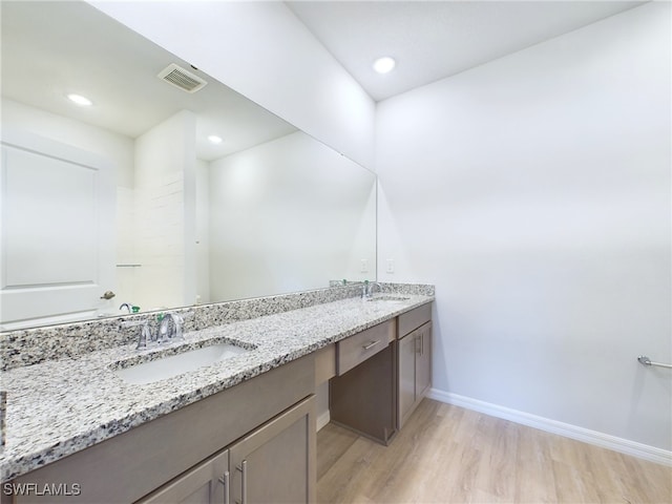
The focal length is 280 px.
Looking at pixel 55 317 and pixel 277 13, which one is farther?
pixel 277 13

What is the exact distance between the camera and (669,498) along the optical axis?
54.2 inches

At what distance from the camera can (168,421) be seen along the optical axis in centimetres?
64

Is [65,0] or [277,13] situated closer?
[65,0]

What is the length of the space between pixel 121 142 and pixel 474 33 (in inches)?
86.1

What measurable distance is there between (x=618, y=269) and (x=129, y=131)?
265 cm

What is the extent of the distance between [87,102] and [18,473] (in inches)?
42.1

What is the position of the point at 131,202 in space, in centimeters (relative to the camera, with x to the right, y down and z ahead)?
(-78, -19, 107)

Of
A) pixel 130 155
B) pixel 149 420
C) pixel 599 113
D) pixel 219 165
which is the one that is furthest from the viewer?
pixel 599 113

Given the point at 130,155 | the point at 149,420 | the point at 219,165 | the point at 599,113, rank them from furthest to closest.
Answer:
the point at 599,113, the point at 219,165, the point at 130,155, the point at 149,420

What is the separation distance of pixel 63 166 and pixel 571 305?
105 inches

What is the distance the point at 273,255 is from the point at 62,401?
1215mm

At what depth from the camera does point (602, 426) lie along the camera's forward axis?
5.78 feet

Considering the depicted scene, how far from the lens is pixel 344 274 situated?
2412 millimetres

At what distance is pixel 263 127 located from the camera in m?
1.62

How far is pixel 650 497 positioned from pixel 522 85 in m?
2.50

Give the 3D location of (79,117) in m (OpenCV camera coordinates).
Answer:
(-0.86, -0.45, 0.95)

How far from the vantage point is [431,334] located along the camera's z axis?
2.33 m

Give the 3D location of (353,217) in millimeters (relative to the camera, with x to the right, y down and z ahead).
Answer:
(155, -306, 2529)

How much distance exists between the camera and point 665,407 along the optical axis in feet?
5.28

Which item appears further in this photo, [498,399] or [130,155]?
[498,399]

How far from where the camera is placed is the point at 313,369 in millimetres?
1067

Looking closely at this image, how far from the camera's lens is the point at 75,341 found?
908 millimetres
